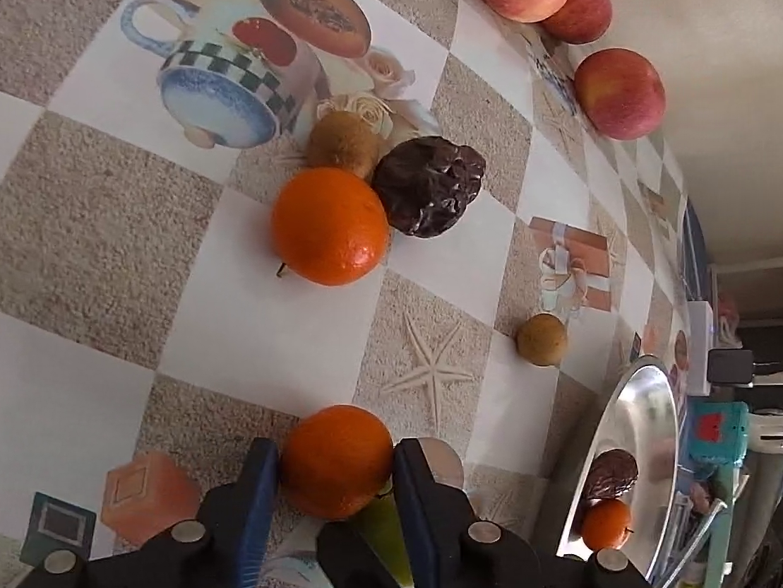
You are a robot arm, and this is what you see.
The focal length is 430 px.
lens-to-orange at column 328, row 219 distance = 114 mm
the steel bowl depth (from camera) = 275 mm
true width of the orange at column 328, row 219 = 34 mm
real distance the dark wrinkled date at column 426, row 181 to the green fruit at column 379, row 525 = 108 mm
